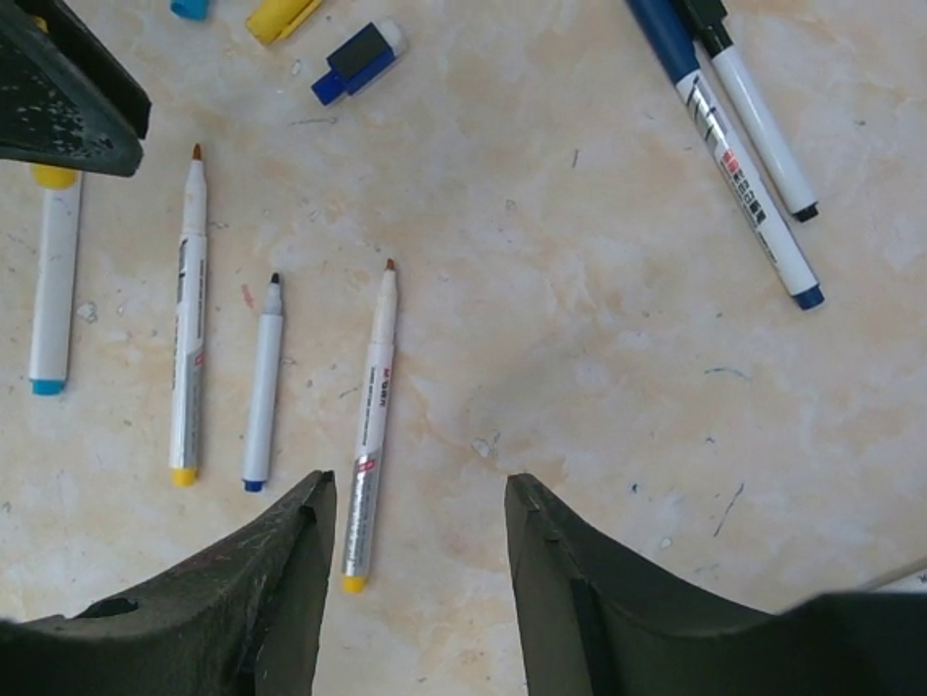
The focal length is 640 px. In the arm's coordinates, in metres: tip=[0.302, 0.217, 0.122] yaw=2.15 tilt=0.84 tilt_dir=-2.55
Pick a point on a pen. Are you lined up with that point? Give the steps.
Pen: at (382, 334)
Going straight down, the gripper lands at: (431, 436)
Offset right in the picture ≈ -0.019 m
Offset up in the picture ≈ 0.041 m
Picture right, in the arm's axes = (cos(yaw), sin(yaw)) = (cos(2.15), sin(2.15)) = (-0.547, 0.837)
Picture up, in the arm's axes = (-sin(yaw), cos(yaw)) = (-0.837, -0.547)
Move = offset right × picture right + offset up × picture up = -0.019 × (-0.547, 0.837) + 0.041 × (-0.837, -0.547) = (-0.024, -0.038) m
Goal = tip + move = (0.302, 0.217) + (-0.024, -0.038) = (0.278, 0.179) m
Length of the move = √((-0.024)² + (-0.038)²) = 0.045 m
Lined up (within 0.02 m)? 0.045 ≥ 0.02, so no
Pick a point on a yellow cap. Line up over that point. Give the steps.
Yellow cap: at (184, 478)
Going straight down, the gripper lands at: (431, 436)
Offset right in the picture ≈ -0.098 m
Offset up in the picture ≈ -0.017 m
Picture right, in the arm's axes = (cos(yaw), sin(yaw)) = (cos(2.15), sin(2.15)) = (-0.547, 0.837)
Picture up, in the arm's axes = (-sin(yaw), cos(yaw)) = (-0.837, -0.547)
Move = offset right × picture right + offset up × picture up = -0.098 × (-0.547, 0.837) + (-0.017) × (-0.837, -0.547) = (0.068, -0.073) m
Goal = tip + move = (0.302, 0.217) + (0.068, -0.073) = (0.370, 0.144) m
Length of the move = √(0.068² + (-0.073)²) = 0.100 m
Lined up before the move (within 0.02 m)? 0.100 ≥ 0.02, so no
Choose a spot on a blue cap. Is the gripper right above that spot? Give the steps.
Blue cap: at (39, 386)
Going straight down, the gripper lands at: (431, 436)
Offset right in the picture ≈ -0.157 m
Offset up in the picture ≈ 0.020 m
Picture right, in the arm's axes = (cos(yaw), sin(yaw)) = (cos(2.15), sin(2.15)) = (-0.547, 0.837)
Picture up, in the arm's axes = (-sin(yaw), cos(yaw)) = (-0.837, -0.547)
Move = offset right × picture right + offset up × picture up = -0.157 × (-0.547, 0.837) + 0.020 × (-0.837, -0.547) = (0.069, -0.142) m
Goal = tip + move = (0.302, 0.217) + (0.069, -0.142) = (0.371, 0.075) m
Length of the move = √(0.069² + (-0.142)²) = 0.158 m
Lined up (within 0.02 m)? 0.158 ≥ 0.02, so no
